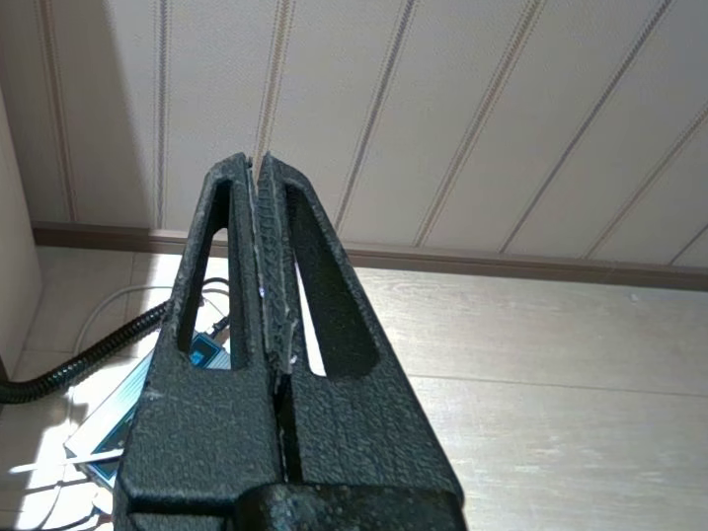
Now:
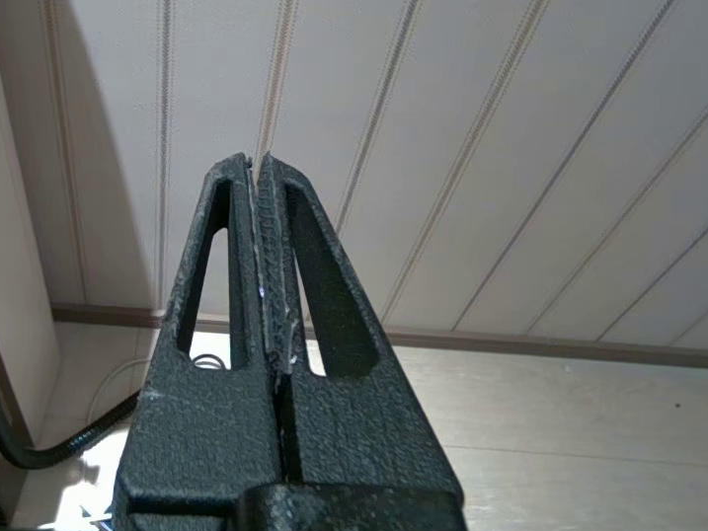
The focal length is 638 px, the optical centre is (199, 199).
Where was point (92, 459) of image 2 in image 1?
[79, 397]
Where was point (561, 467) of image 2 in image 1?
[637, 405]
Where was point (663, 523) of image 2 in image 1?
out of view
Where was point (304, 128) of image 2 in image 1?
out of view
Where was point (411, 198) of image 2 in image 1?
[469, 63]
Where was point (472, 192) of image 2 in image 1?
[546, 51]
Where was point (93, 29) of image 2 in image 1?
out of view
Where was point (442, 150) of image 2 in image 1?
out of view
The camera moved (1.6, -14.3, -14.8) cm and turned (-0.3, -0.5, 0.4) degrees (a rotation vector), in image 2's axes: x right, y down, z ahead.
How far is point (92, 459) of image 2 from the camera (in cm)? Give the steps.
Match in image 1: (79, 397)
Lens distortion: small
Corrected for the turn = (79, 397) rotated by (0.3, 0.5, -0.4) degrees = (86, 394)
Shift in y = 394 - 459 = -65 px
Pixels from centre = 394 - 199 = 195 px
Depth = (focal length · move down - pixels from centre · move ahead) / shift = (638 · (-14.3) - 195 · (-14.8)) / (-65) = (-9123.4 - (-2886)) / (-65) = -6237.4 / (-65) = 96.0 cm
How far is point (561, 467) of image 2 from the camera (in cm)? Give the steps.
Match in image 1: (637, 405)
Lens distortion: small
Corrected for the turn = (637, 405) rotated by (0.3, 0.5, -0.4) degrees = (646, 399)
Shift in x = 646 - 561 = 85 px
Pixels from centre = 646 - 199 = 447 px
Depth = (focal length · move right - pixels from centre · move ahead) / shift = (638 · 1.6 - 447 · (-14.8)) / 85 = (1020.8 - (-6615.6)) / 85 = 7636.4 / 85 = 89.8 cm
